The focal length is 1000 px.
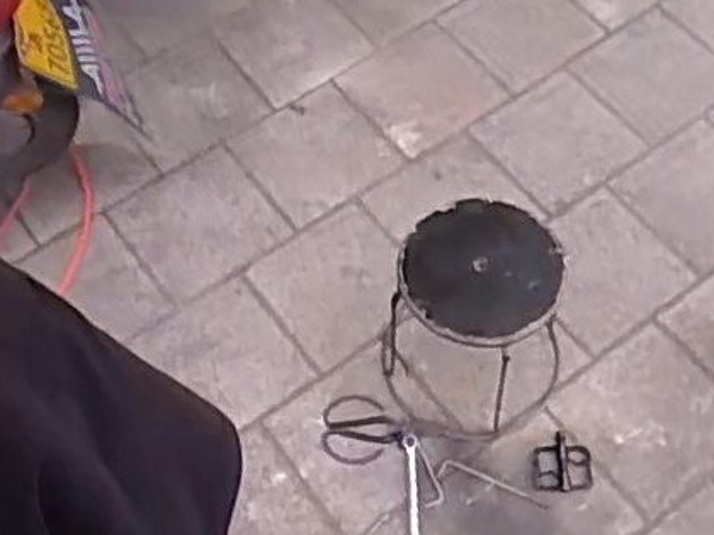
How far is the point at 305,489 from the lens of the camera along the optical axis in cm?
151.8

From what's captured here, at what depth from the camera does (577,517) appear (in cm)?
148.9

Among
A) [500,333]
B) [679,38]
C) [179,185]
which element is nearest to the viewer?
[500,333]

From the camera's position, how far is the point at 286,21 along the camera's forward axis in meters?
1.991

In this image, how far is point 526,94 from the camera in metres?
1.870

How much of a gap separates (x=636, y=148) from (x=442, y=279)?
612 millimetres

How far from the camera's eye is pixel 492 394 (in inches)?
61.71

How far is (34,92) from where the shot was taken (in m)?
1.385

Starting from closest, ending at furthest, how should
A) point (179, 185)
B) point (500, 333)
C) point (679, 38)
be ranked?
point (500, 333)
point (179, 185)
point (679, 38)

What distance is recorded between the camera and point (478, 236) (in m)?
1.405

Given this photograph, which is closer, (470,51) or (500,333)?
(500,333)

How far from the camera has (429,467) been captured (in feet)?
5.011

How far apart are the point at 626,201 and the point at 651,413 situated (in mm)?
395

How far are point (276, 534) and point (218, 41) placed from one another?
0.940 m

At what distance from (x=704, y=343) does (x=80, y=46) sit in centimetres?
107.1

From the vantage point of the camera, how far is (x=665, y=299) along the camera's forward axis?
1.665 metres

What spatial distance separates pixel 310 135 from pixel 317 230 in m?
0.206

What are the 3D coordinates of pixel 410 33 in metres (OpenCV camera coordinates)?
(0.107, -0.463, 2.000)

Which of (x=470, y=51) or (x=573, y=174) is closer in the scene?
(x=573, y=174)

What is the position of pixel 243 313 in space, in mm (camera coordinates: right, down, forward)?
(-185, 76, 1656)

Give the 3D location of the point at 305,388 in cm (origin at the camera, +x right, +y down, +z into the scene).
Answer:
(-8.2, 19.2, 159.1)

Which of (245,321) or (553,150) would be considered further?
(553,150)

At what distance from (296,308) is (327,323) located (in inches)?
2.33
